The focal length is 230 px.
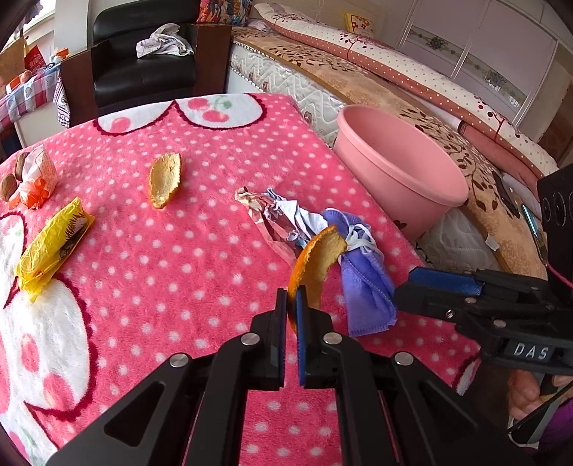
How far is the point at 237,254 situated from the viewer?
164 millimetres

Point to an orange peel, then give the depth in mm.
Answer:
(319,259), 125 mm

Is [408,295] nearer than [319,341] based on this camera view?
No

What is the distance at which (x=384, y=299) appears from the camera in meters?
0.138

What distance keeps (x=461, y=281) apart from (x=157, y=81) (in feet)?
4.249

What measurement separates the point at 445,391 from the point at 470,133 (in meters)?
0.714

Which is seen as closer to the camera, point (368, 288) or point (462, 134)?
point (368, 288)

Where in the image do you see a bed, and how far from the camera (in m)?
[402, 85], 0.573 m

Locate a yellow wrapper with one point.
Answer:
[50, 246]

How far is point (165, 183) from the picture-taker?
18.4cm

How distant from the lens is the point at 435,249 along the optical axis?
0.438m

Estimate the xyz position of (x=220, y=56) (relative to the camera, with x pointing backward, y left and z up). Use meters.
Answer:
(-0.910, 0.351, 0.920)

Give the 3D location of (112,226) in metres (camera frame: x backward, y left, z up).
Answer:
(-0.151, 0.144, 0.006)

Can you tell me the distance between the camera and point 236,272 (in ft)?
0.513

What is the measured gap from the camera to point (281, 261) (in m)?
0.169

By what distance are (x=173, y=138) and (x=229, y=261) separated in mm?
170

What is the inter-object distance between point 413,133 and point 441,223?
198 millimetres

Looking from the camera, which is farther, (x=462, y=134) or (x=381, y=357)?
(x=462, y=134)

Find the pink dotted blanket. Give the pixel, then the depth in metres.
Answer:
(140, 272), 0.137 metres

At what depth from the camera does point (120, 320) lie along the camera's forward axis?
11.4 centimetres

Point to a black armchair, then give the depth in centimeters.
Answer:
(143, 62), 76.3 centimeters

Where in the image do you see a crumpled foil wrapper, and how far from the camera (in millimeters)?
[274, 220], 167 millimeters

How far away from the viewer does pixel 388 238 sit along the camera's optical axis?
0.194 metres
